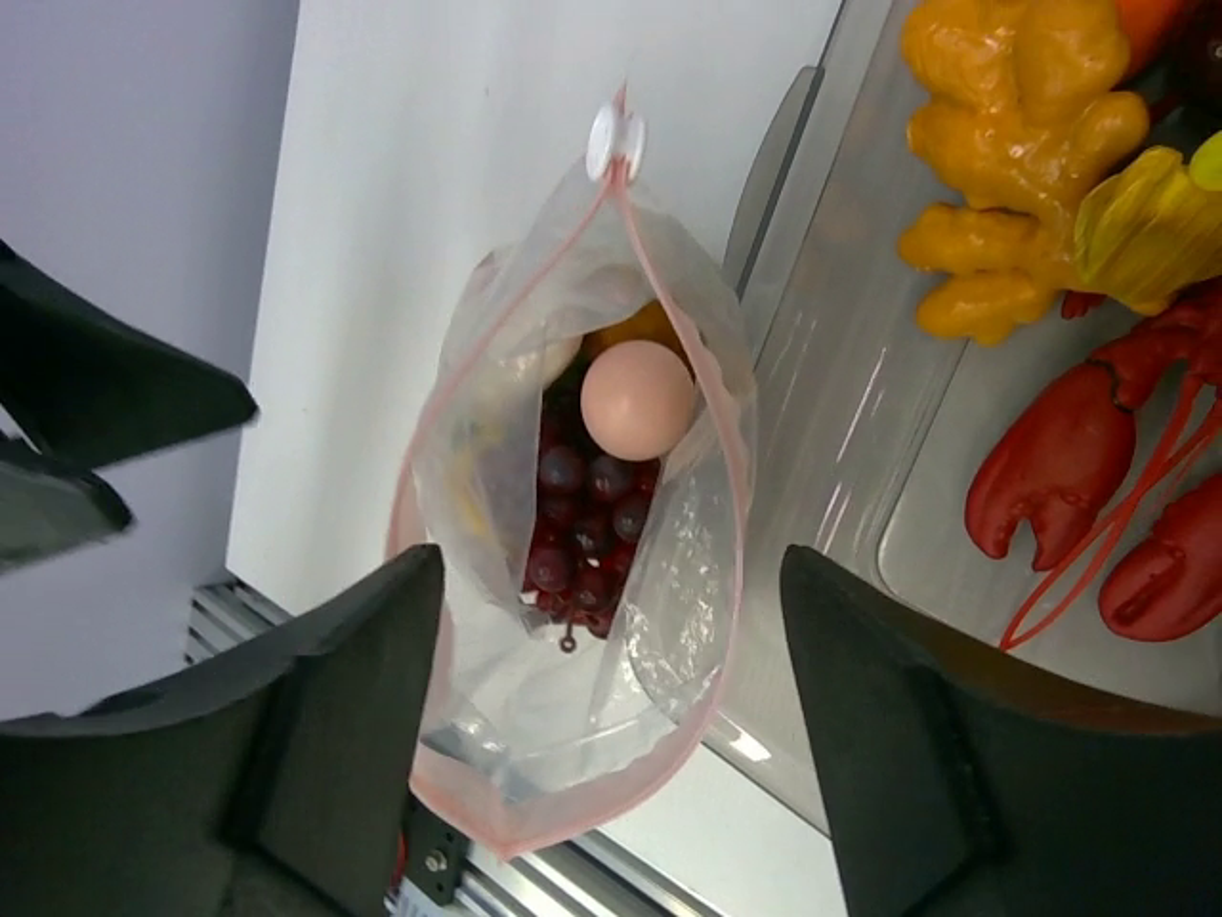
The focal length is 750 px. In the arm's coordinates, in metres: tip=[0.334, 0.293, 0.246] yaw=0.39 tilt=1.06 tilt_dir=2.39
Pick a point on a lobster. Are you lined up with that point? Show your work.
Lobster: at (1091, 478)
Where the gripper would land if it went straight down: (923, 526)
Gap right in the picture ≈ 0.067 m
Gap up in the picture ≈ 0.019 m
Picture right, in the arm's axes = (cos(yaw), sin(yaw)) = (cos(0.39), sin(0.39)) = (0.925, 0.380)
Picture up, in the arm's axes = (-sin(yaw), cos(yaw)) = (-0.380, 0.925)
Move = gap right × picture right + gap up × picture up = 0.067 × (0.925, 0.380) + 0.019 × (-0.380, 0.925) = (0.055, 0.043) m
Goal = tip + move = (0.334, 0.293) + (0.055, 0.043) = (0.389, 0.336) m
Length of the move = √(0.055² + 0.043²) = 0.070 m
Lined up (within 0.02 m)? 0.070 ≥ 0.02, so no
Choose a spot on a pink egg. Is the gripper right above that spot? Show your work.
Pink egg: at (636, 396)
Where the gripper would land if it went straight down: (923, 526)
Gap right in the picture ≈ -0.078 m
Gap up in the picture ≈ 0.054 m
Picture right, in the arm's axes = (cos(yaw), sin(yaw)) = (cos(0.39), sin(0.39)) = (0.925, 0.380)
Picture up, in the arm's axes = (-sin(yaw), cos(yaw)) = (-0.380, 0.925)
Move = gap right × picture right + gap up × picture up = -0.078 × (0.925, 0.380) + 0.054 × (-0.380, 0.925) = (-0.093, 0.020) m
Goal = tip + move = (0.334, 0.293) + (-0.093, 0.020) = (0.241, 0.313) m
Length of the move = √((-0.093)² + 0.020²) = 0.095 m
Lined up (within 0.02 m)? 0.095 ≥ 0.02, so no
